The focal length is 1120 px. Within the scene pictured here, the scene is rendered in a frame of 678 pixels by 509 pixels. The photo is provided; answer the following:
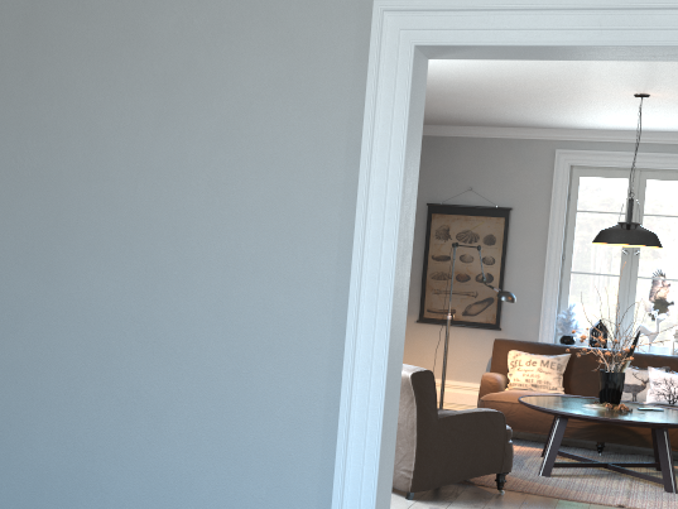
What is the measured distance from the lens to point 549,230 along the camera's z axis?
10483 millimetres

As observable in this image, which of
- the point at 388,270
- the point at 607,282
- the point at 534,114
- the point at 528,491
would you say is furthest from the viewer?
the point at 607,282

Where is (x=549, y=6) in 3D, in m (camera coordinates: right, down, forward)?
(0.60, -0.71, 3.37)

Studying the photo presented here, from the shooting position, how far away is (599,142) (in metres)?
10.4

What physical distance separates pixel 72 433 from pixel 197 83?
50.0 inches

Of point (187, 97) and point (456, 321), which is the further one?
point (456, 321)

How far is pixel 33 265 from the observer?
12.6 ft

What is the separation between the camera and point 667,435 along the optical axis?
787 cm

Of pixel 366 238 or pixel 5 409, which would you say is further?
pixel 5 409

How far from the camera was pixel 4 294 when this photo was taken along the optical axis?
12.7ft

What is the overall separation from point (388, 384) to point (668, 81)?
16.0ft

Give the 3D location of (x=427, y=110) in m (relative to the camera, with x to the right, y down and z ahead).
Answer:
(0.74, -1.23, 9.79)

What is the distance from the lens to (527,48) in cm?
345

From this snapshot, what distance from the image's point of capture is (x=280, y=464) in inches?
141

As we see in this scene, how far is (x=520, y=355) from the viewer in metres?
9.82

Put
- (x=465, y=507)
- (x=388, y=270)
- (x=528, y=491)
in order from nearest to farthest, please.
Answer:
(x=388, y=270) → (x=465, y=507) → (x=528, y=491)

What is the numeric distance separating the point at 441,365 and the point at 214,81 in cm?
738

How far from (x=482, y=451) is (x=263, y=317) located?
3695 mm

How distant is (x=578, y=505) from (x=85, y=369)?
421 centimetres

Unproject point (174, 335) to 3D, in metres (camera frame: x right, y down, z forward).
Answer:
(-0.55, 0.27, 3.70)

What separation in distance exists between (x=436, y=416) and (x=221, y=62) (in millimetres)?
3626

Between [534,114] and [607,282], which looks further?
[607,282]

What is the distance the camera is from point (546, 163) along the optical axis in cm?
1055
